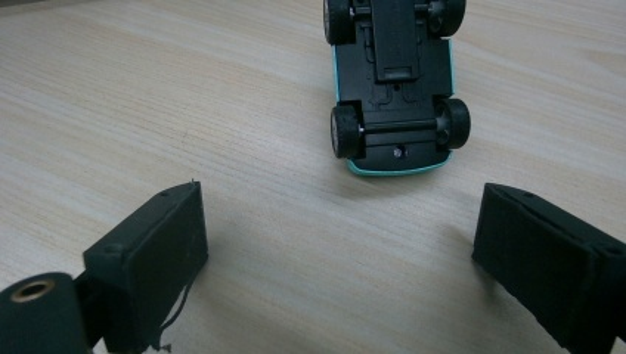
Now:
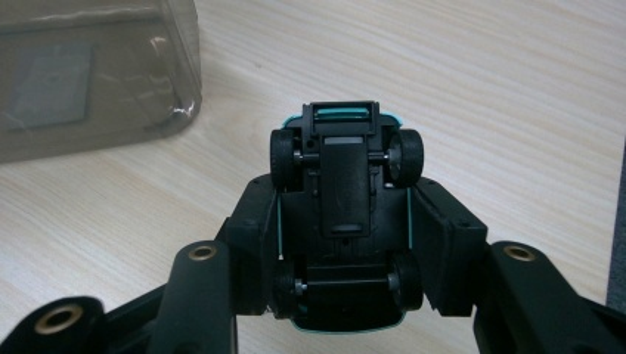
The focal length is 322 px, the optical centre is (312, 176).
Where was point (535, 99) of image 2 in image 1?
out of view
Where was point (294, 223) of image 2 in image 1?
moved
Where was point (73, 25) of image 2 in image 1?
out of view
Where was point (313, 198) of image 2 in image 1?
moved
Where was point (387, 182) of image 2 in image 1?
moved
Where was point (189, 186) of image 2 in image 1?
[173, 31]
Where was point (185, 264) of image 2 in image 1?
on the gripper
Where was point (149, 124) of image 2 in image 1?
out of view
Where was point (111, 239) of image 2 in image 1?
[70, 88]
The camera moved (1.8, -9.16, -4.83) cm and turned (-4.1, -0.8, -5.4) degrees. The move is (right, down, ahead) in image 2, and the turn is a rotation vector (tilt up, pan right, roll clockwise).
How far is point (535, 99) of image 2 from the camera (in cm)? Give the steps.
Same point in image 1: out of view, so can't triangulate
Depth by eye ≈ 23.0 cm
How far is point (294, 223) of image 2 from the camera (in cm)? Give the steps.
Same point in image 1: it moved, so can't triangulate
Depth by eye ≈ 9.5 cm
